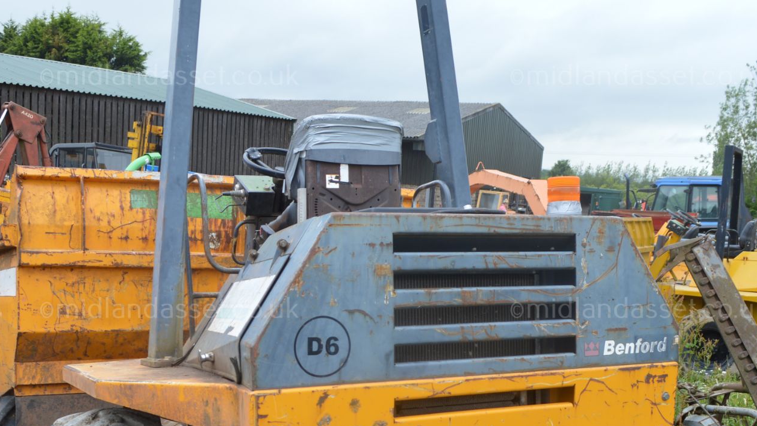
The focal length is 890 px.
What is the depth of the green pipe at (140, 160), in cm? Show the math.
Opposite edges: (125, 167), (161, 157)
Actual span: about 23.7 cm
Apparent span = sqrt((161 - 125)^2 + (167 - 157)^2) = 37 px
Depth = focal length * actual span / apparent span = 890 * 23.7 / 37 = 570.1 cm
